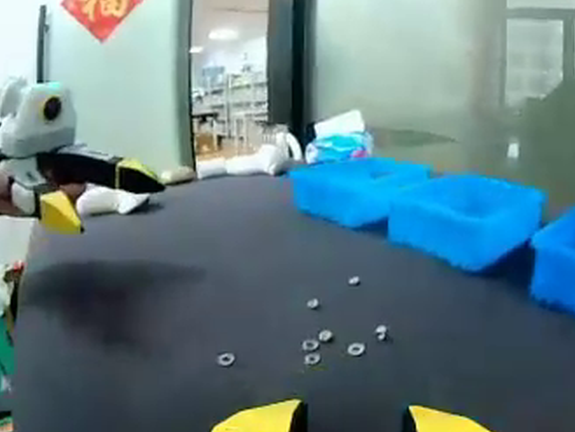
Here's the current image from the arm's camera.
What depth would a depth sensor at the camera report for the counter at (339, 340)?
0.220 meters
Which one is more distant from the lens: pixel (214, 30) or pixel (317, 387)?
Pixel (214, 30)
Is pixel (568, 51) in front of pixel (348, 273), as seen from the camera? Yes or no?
No
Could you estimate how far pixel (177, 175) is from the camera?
0.689 meters
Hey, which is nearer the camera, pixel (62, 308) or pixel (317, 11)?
Pixel (62, 308)
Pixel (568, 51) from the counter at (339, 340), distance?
0.551 meters
